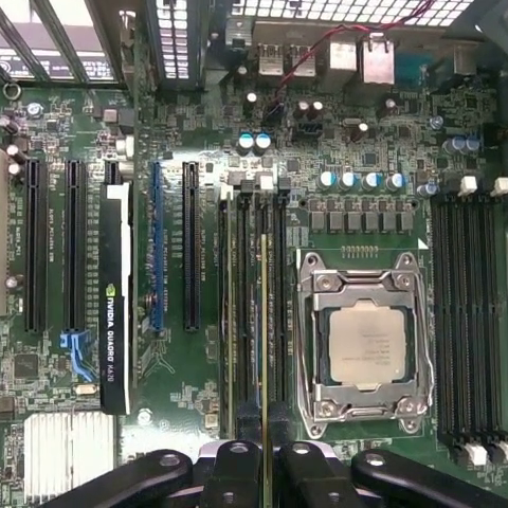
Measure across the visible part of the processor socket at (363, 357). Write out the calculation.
Real size ≈ 8.3 cm
Opposite edges: (359, 269), (366, 420)
Size in pixels = √((366 - 359)² + (420 - 269)²) = 151 px
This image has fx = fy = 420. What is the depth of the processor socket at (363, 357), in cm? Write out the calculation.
Depth = focal length · real size / size in pixels = 420 · 8.3 / 151 = 23.1 cm
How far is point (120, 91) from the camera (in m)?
0.23
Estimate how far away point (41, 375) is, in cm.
22.0
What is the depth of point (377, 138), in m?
0.24
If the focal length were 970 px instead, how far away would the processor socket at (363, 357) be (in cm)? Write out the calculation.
Depth = focal length · real size / size in pixels = 970 · 8.3 / 151 = 53.3 cm
